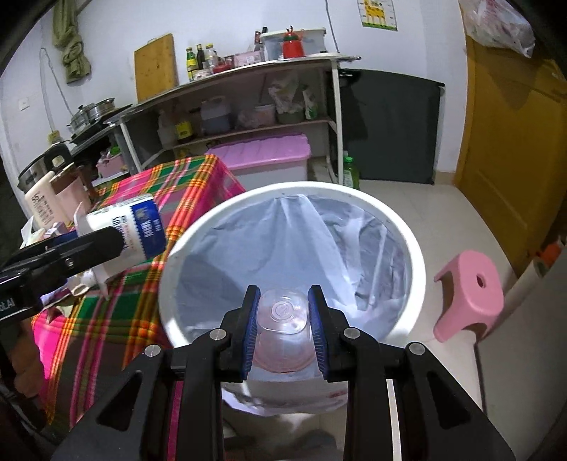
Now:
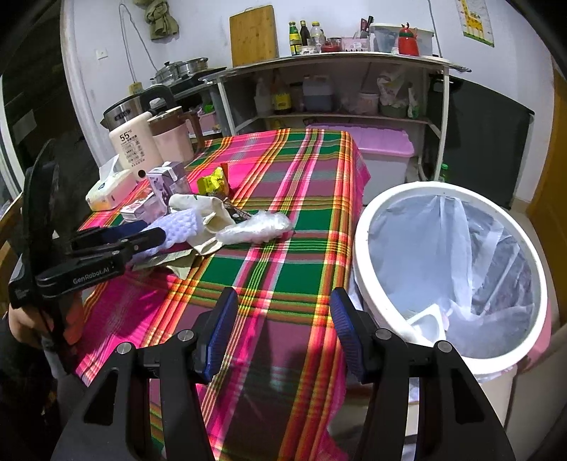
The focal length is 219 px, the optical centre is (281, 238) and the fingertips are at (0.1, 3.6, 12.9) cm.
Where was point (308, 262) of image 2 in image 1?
[134, 292]
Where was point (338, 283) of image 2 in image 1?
[149, 308]
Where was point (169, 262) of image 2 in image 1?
[57, 304]
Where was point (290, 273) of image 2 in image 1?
[122, 303]
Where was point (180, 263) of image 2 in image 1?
[65, 304]
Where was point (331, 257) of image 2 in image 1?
[147, 286]
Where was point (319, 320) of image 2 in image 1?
[130, 340]
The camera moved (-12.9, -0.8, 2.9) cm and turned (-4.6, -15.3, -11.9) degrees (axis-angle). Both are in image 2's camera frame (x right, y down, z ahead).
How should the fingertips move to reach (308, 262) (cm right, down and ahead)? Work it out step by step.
Same point in image 1: (134, 292)
Lens distortion: too large to triangulate
Depth ~ 19.2 cm
Right of the camera = (x - centre x) * depth / focal length = (308 - 281) * 19.2 / 219 = 2.4 cm
Down from the camera = (y - centre y) * depth / focal length = (262 - 238) * 19.2 / 219 = 2.1 cm
From the fingertips = (right, down, depth) - fingertips = (2.4, 2.1, 19.2) - (0.1, 3.6, 12.9) = (2.3, -1.5, 6.3) cm
Would the fingertips close on that exact spot? no
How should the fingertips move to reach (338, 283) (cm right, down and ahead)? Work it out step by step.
Same point in image 1: (149, 308)
Lens distortion: too large to triangulate
Depth ~ 17.0 cm
Right of the camera ~ 4.6 cm
Down from the camera ~ 3.6 cm
From the fingertips = (right, down, depth) - fingertips = (4.6, 3.6, 17.0) - (0.1, 3.6, 12.9) = (4.5, 0.0, 4.1) cm
Would the fingertips close on that exact spot? no
